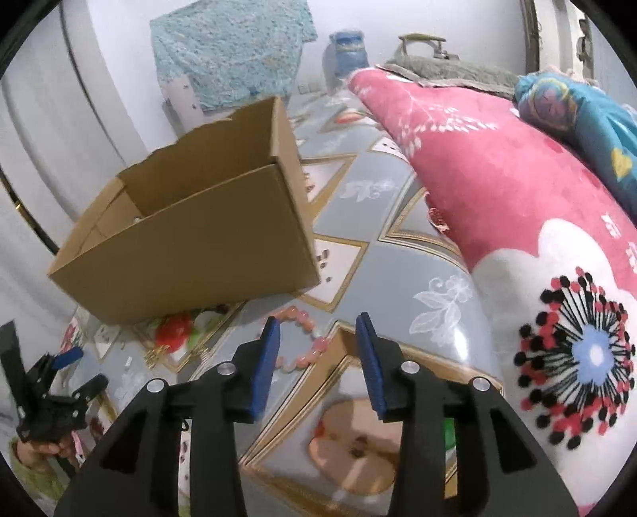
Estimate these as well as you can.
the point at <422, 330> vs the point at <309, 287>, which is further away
point at <309, 287>

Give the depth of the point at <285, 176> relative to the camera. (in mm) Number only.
125

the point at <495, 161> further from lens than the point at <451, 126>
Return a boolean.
False

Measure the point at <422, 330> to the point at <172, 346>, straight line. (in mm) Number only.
213

